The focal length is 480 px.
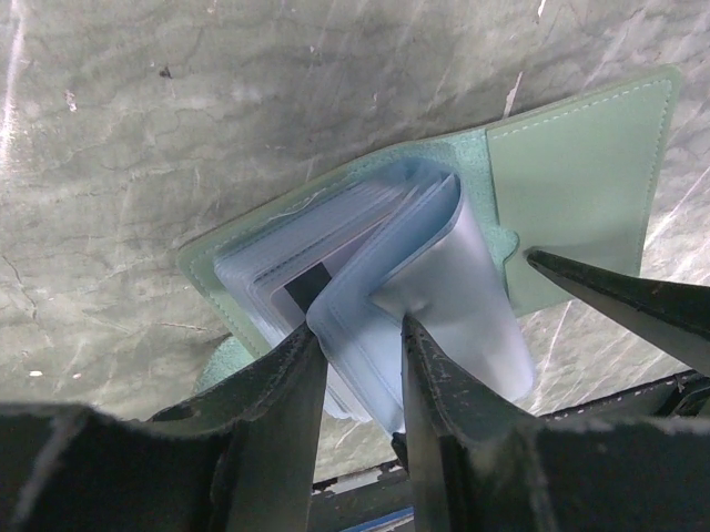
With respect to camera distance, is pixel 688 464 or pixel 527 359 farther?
pixel 527 359

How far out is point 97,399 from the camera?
17.0 centimetres

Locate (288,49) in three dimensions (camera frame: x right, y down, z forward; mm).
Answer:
(-17, -55, 122)

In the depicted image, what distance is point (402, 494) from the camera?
30.8 cm

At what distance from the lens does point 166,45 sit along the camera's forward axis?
0.370 feet

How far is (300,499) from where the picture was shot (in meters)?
0.102

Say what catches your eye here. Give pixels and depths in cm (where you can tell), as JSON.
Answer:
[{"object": "dark strip", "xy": [304, 290], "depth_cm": 14.0}, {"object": "clear sleeves", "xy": [459, 299]}]

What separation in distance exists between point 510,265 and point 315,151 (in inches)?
3.51

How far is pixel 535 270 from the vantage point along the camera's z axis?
0.188 metres

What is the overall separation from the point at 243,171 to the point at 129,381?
88mm

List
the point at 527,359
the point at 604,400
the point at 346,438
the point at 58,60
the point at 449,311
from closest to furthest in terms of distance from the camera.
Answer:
the point at 58,60, the point at 449,311, the point at 527,359, the point at 346,438, the point at 604,400

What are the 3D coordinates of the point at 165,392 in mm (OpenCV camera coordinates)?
(-69, 47, 180)

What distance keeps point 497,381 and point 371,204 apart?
8.5cm

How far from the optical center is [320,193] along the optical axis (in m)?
0.151

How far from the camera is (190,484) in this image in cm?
5.0

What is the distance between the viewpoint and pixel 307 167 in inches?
5.68

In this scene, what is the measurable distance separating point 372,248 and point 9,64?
92 mm

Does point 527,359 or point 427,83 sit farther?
point 527,359
